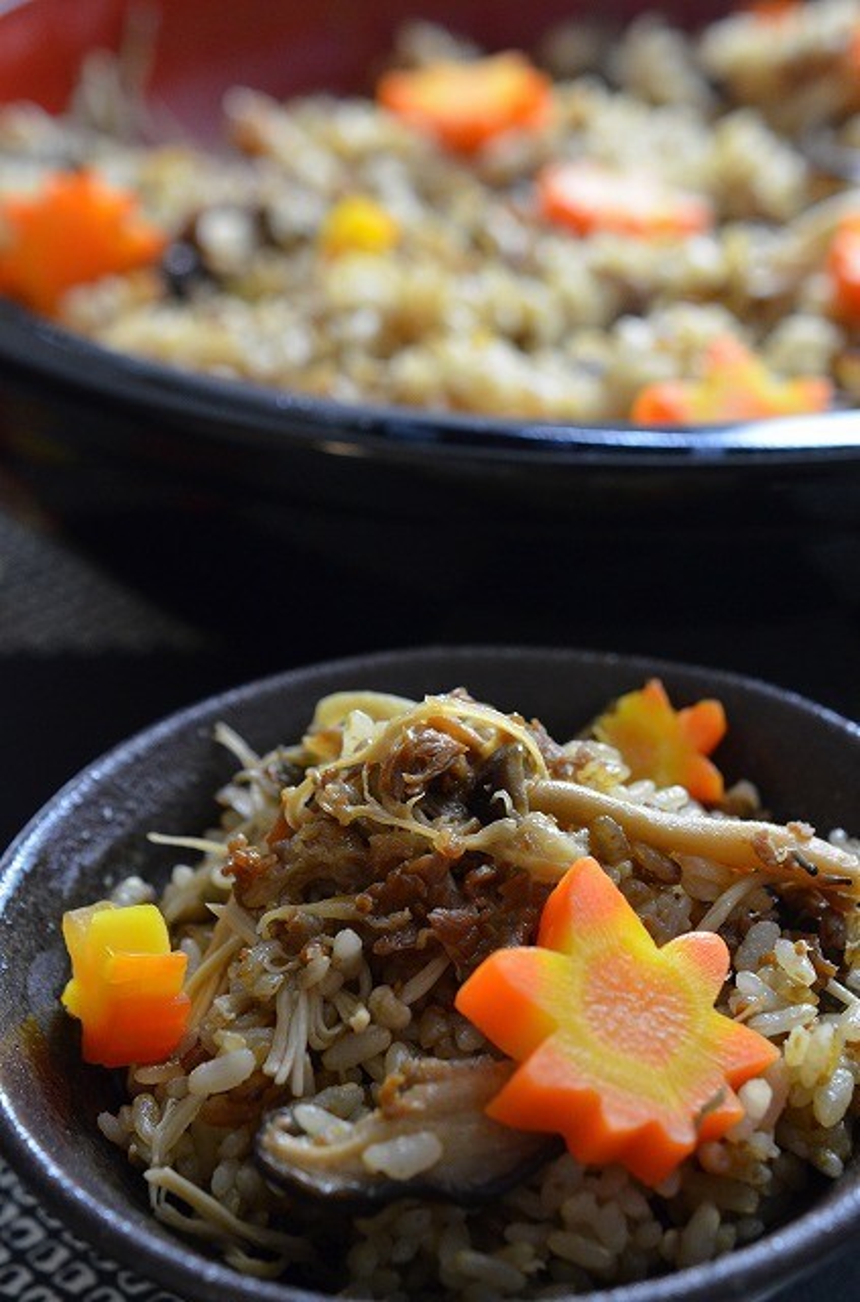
Quick check: width of the yellow carrot piece at (125, 983)?
1: 4cm
2: 2cm
3: 8cm
2
Could you tell me whether the sliced shiitake mushroom at (407, 1142) would fit into a gap 3.3cm wide?
1: Yes
2: No
1
The yellow carrot piece at (125, 983) is how far from the sliced shiitake mushroom at (407, 1142)?
1: 8cm
2: 4cm
3: 1cm
4: 2cm
2
